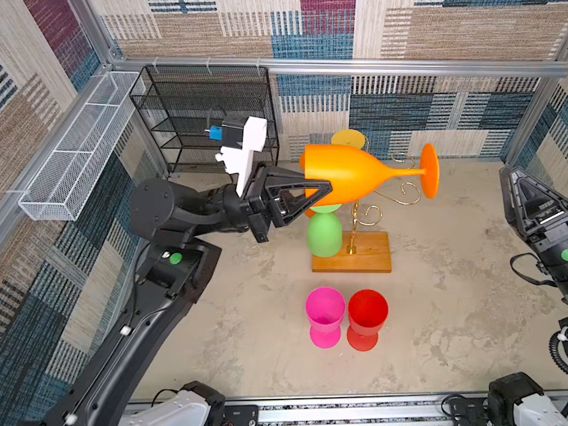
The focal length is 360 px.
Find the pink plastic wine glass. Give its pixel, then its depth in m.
(325, 306), 0.816 m
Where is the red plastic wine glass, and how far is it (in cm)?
(368, 309), 78.0 cm
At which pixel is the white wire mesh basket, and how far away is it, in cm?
(59, 191), 71.3 cm
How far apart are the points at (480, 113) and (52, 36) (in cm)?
113.7
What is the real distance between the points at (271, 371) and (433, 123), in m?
0.870
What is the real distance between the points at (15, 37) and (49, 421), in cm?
67.3
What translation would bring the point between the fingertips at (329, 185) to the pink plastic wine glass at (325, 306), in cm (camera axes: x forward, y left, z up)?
36.6, 0.4, -26.3
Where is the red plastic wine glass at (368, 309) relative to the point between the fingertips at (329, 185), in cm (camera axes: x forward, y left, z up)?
32.9, -8.9, -25.7
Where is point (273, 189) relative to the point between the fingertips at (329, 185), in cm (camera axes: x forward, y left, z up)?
-1.9, 6.9, -0.6
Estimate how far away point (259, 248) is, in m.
1.026
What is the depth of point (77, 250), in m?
0.830
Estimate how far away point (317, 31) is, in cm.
91.6
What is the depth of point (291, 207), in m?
0.467
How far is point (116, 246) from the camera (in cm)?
98.4
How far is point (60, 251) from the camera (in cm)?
77.6
